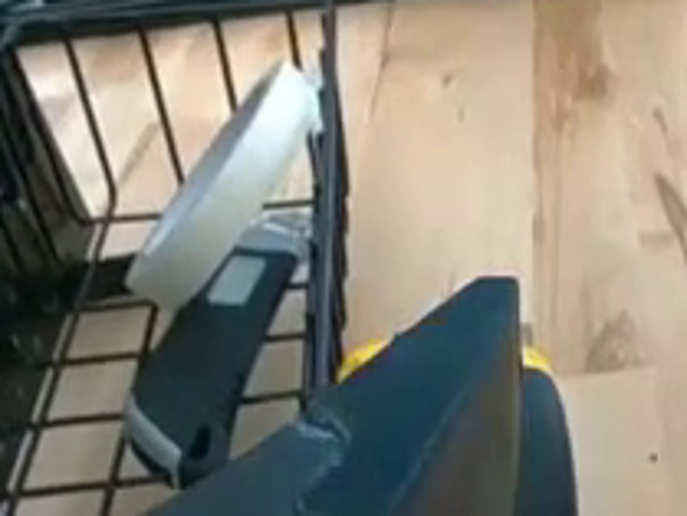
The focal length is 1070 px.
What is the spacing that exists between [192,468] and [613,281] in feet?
0.598

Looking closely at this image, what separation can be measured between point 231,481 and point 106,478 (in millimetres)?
350

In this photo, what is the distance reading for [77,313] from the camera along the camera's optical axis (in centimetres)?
48.1

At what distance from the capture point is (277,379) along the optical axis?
16.11 inches

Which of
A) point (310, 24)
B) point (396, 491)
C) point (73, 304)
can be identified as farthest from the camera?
point (310, 24)

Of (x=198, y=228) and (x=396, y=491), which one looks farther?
(x=198, y=228)

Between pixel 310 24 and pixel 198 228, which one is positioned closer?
pixel 198 228

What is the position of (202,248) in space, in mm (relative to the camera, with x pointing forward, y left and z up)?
(375, 44, 4)

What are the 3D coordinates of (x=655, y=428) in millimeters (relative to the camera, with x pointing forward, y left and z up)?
(367, -109, -61)

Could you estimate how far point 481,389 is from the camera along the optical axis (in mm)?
82

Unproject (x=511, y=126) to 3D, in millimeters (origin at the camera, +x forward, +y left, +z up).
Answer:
(539, -86, 67)

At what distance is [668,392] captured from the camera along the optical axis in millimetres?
378

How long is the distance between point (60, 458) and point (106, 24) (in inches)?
15.04

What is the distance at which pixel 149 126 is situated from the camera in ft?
2.041

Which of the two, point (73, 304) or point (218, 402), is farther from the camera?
point (73, 304)

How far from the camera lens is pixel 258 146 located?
37.5cm

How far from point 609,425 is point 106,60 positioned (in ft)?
1.472

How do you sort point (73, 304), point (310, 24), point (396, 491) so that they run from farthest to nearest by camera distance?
point (310, 24) → point (73, 304) → point (396, 491)

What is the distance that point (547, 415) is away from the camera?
0.746ft

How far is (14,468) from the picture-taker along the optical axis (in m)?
0.414

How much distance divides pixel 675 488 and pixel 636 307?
0.089 m

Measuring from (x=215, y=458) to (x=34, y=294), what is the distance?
132mm

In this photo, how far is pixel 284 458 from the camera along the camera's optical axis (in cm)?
7.1
